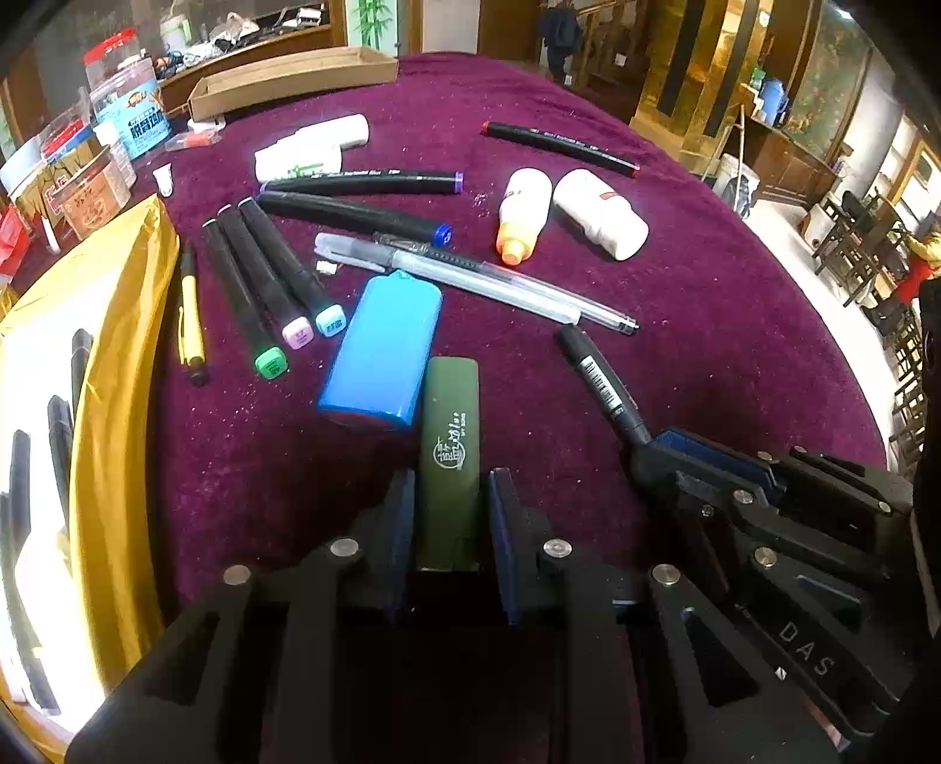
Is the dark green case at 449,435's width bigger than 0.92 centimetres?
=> Yep.
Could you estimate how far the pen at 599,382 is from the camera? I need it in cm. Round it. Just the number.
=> 14
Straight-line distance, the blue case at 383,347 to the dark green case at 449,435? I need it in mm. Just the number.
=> 43
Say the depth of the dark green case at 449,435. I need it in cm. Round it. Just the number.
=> 13
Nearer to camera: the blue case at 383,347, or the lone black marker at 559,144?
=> blue case
